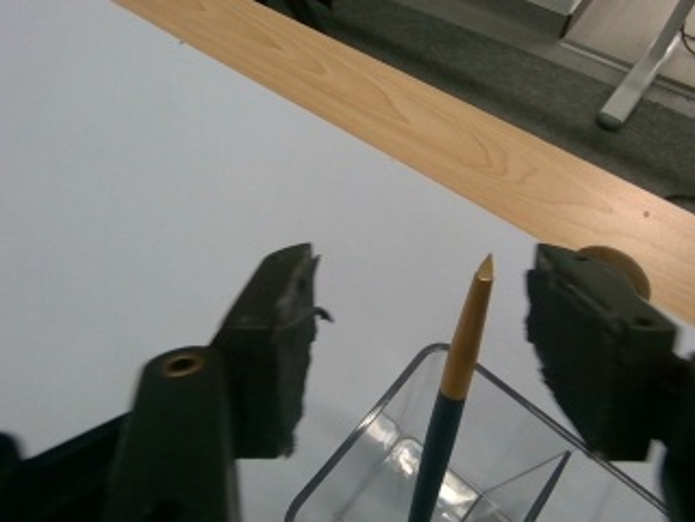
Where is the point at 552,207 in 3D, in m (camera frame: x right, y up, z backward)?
(0.136, 0.035, -0.303)

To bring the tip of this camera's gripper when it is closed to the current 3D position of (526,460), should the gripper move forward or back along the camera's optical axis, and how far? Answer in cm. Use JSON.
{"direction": "forward", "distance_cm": 3.2}

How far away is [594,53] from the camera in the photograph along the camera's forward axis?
1.399 meters

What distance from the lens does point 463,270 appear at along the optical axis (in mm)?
255

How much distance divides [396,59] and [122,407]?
1.367 m

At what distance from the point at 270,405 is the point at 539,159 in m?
0.308

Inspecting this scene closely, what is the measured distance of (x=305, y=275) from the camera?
91 millimetres

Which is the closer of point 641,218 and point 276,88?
point 641,218

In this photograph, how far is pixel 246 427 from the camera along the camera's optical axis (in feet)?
0.244

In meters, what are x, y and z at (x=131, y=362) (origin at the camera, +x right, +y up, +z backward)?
(-0.103, -0.048, -0.232)

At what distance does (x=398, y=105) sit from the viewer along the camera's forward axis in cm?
35.9

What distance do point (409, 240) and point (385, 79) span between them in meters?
0.173

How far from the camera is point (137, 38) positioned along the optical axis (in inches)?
14.69

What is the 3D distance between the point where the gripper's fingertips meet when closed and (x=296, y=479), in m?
0.130

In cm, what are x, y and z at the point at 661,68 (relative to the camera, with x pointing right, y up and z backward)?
(95.2, 58.4, -135.9)

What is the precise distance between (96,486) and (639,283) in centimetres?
29.5

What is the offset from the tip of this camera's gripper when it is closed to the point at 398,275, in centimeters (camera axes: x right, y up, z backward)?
(1.1, -0.1, -14.3)

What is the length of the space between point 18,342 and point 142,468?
0.234 meters

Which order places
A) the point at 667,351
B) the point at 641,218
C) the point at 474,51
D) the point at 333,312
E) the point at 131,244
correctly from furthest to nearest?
the point at 474,51, the point at 641,218, the point at 131,244, the point at 333,312, the point at 667,351

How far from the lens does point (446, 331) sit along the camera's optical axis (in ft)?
0.776

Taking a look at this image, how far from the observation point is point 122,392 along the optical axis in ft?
0.736

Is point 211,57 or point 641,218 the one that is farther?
point 211,57

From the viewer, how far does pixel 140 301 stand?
0.250m

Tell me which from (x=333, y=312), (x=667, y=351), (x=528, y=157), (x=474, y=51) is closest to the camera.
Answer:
(x=667, y=351)

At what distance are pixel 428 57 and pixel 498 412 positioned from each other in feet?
4.700

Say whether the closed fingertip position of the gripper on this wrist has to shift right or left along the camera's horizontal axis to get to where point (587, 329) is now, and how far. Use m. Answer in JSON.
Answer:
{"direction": "right", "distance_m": 0.023}
